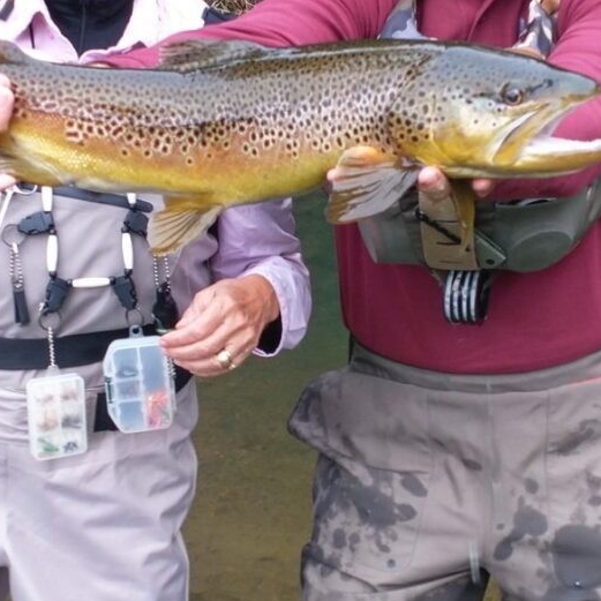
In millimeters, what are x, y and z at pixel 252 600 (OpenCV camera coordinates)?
(-168, 1020, 4557)

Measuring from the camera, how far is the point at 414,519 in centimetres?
294

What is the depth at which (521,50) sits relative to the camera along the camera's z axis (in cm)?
251

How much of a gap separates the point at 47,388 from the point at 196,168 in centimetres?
57

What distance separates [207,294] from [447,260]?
1.79ft

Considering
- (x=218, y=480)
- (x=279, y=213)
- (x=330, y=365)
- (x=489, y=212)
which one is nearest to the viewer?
(x=489, y=212)

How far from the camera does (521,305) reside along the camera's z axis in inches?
112

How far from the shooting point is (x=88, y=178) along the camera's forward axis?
269 cm

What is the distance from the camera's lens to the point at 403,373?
9.79 feet

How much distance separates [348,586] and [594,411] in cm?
66

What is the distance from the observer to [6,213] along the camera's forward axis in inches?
110

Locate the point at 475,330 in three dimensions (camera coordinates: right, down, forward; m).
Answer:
(0.38, 0.06, 2.88)

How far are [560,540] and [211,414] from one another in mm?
3268

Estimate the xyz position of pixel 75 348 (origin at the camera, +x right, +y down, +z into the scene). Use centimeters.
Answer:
(-50, 11, 288)

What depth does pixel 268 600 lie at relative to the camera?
4560 millimetres

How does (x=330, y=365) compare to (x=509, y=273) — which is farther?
(x=330, y=365)

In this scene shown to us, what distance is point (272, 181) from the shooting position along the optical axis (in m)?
2.67

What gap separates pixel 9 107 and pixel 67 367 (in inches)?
23.9

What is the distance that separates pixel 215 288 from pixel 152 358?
0.20 metres

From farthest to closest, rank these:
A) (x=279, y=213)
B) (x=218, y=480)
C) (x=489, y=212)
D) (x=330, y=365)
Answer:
(x=330, y=365) > (x=218, y=480) > (x=279, y=213) > (x=489, y=212)

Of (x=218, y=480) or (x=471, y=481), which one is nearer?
(x=471, y=481)

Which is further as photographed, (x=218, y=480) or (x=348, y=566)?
(x=218, y=480)

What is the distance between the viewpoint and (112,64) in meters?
2.76
